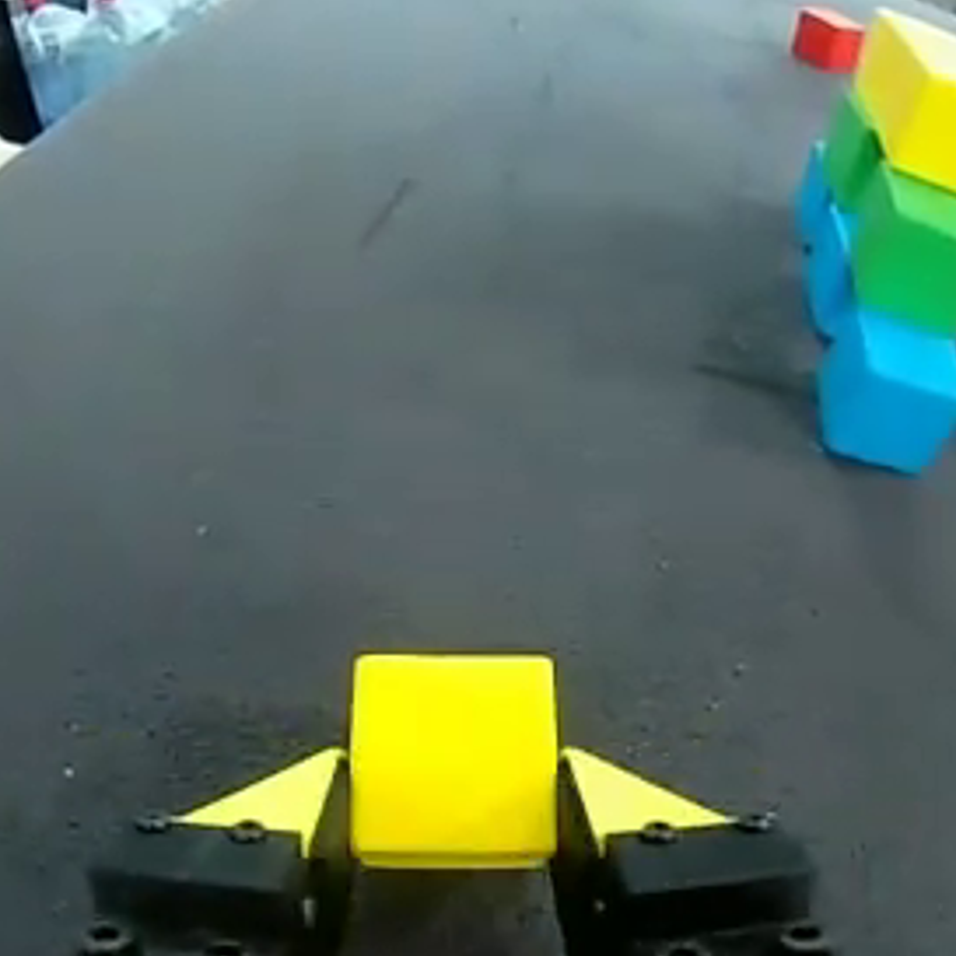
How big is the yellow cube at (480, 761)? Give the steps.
True size ≈ 2.9 cm
Opposite edges: (351, 761), (555, 761)
Size in pixels = 555 - 351 = 204 px
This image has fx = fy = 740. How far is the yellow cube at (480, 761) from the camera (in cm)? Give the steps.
Depth = focal length × true size / size in pixels = 740 × 2.9 / 204 = 10.5 cm
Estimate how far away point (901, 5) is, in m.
0.492
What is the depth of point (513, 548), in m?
0.154
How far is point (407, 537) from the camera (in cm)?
15.5
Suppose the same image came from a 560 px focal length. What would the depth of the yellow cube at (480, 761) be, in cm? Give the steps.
Depth = focal length × true size / size in pixels = 560 × 2.9 / 204 = 8.0 cm
